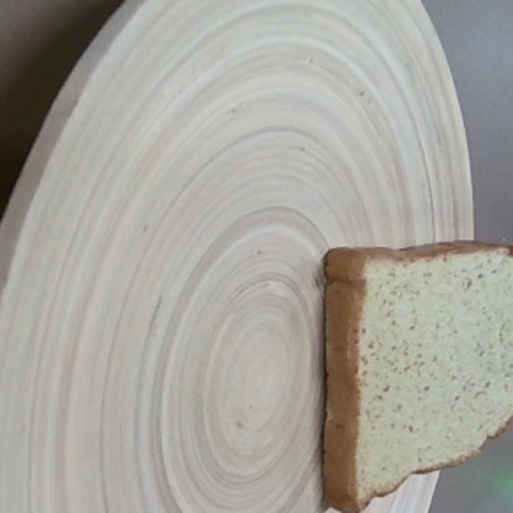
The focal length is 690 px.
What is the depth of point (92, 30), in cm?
18.1
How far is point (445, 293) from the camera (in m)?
0.302
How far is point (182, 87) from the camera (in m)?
0.169
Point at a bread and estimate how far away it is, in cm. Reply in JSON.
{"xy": [429, 325], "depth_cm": 30.1}
